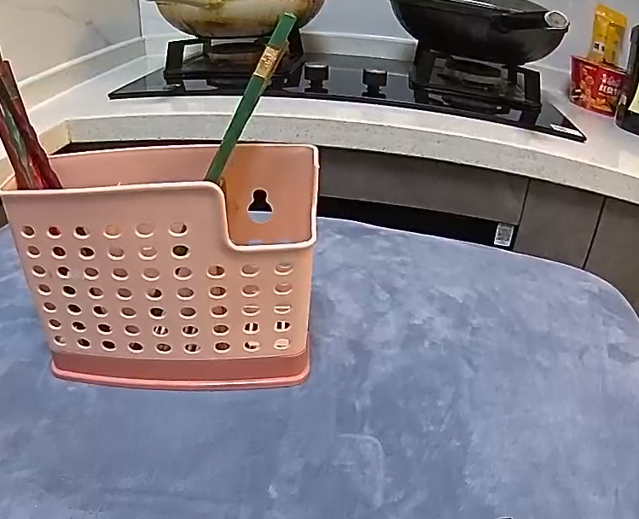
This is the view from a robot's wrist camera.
Depth estimate for the grey-blue cloth-covered table seen at <350, 476>, please. I need it in mm.
Answer:
286 millimetres
whats closer to the camera the surface at <344, 244> or the pink perforated utensil holder seen at <171, 276>
Answer:
The pink perforated utensil holder seen at <171, 276>
Which is the far one, the surface at <534, 408> or the surface at <481, 247>?
Answer:
The surface at <481, 247>
